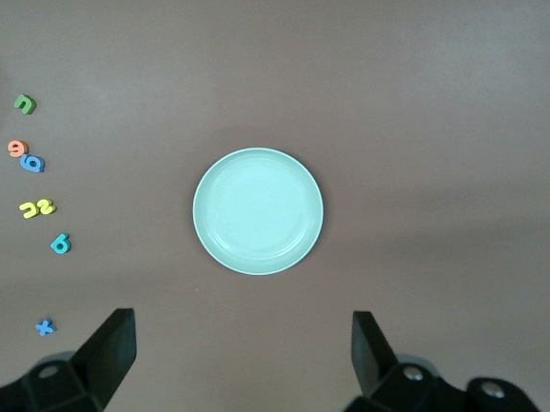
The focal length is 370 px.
Any idea how wide the blue plate located at x=257, y=202 is? Roughly is fine. Spell it out. -> twenty centimetres
